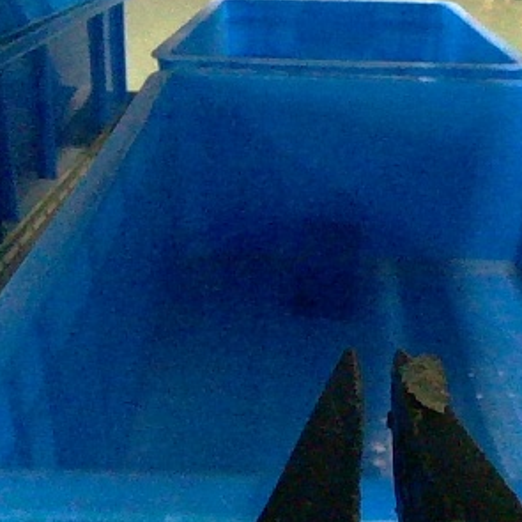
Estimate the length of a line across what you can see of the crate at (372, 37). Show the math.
Actual size ≈ 31.7 cm
Opposite edges: (178, 32), (503, 41)
Size in the image = √((503 - 178)² + (41 - 32)²) = 325 px
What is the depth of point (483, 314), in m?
0.529
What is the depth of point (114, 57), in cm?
91.1
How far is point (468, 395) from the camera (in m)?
0.449
